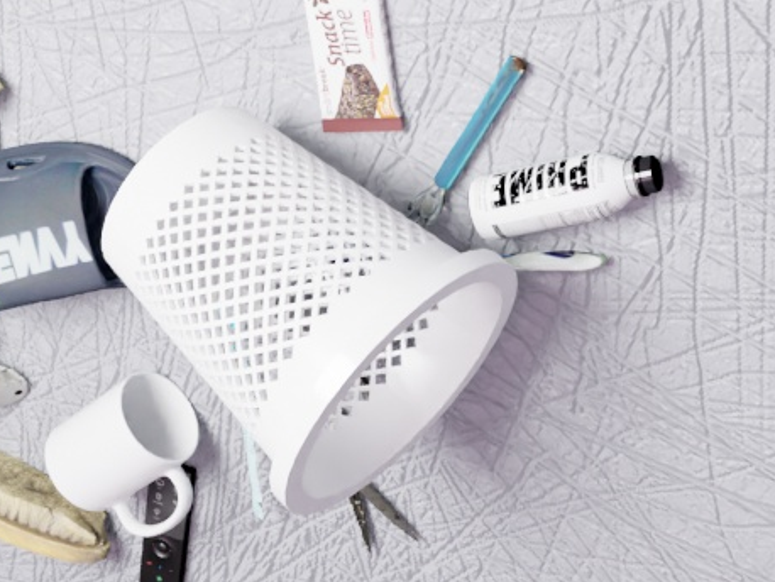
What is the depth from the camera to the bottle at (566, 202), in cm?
94.0
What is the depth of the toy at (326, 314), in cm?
105.6
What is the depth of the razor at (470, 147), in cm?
96.6
